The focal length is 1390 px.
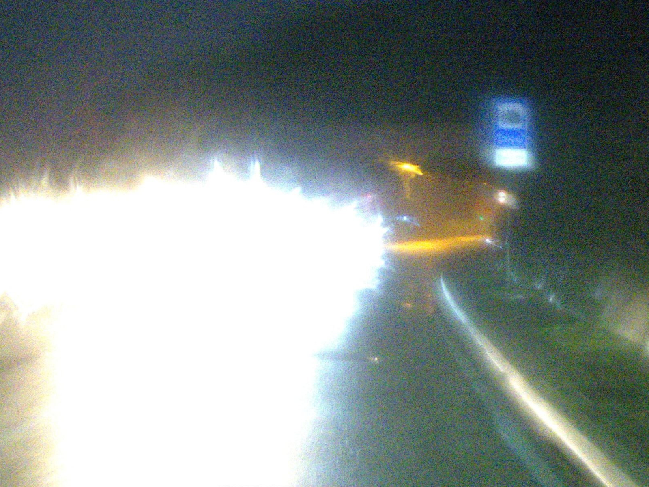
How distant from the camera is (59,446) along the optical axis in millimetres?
9226

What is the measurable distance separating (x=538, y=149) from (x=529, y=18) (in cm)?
236

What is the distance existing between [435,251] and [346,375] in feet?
40.5

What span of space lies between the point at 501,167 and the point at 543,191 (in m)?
0.88

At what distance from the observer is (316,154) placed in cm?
7840

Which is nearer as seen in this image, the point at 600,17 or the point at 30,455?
the point at 30,455

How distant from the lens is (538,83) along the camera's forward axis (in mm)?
25453

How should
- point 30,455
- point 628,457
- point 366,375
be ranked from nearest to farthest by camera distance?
point 628,457, point 30,455, point 366,375

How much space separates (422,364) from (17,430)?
573 centimetres

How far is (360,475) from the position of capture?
27.6ft

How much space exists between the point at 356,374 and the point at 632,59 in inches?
524

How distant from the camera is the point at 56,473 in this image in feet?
27.4

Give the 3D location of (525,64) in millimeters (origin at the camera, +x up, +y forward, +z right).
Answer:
(3250, 25447, 3692)

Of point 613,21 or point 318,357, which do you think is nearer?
point 318,357

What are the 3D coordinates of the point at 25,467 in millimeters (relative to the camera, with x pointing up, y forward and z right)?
(-1359, 8498, -1827)

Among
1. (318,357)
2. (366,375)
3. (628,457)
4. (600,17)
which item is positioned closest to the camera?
(628,457)

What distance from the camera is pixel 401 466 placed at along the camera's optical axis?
877cm

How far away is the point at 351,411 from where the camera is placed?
36.7 feet

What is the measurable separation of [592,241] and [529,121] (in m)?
4.68

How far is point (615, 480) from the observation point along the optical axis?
26.3 feet

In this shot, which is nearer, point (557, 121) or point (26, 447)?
point (26, 447)

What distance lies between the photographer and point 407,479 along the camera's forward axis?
27.1 ft

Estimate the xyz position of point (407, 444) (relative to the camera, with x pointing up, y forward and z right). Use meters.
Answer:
(-1.37, 9.55, 0.57)
